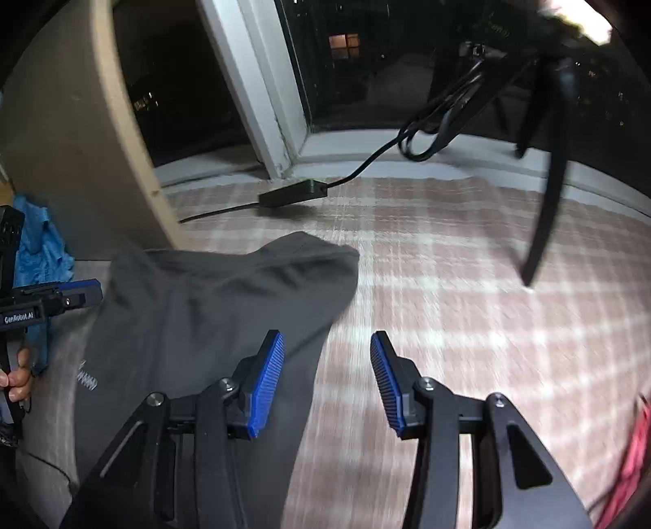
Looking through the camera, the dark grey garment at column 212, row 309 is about 17.2 centimeters away.
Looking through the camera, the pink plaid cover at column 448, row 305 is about 15.0 centimeters away.
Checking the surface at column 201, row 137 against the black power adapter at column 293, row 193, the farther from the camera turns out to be the surface at column 201, row 137.
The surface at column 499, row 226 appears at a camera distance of 17.5 centimeters.
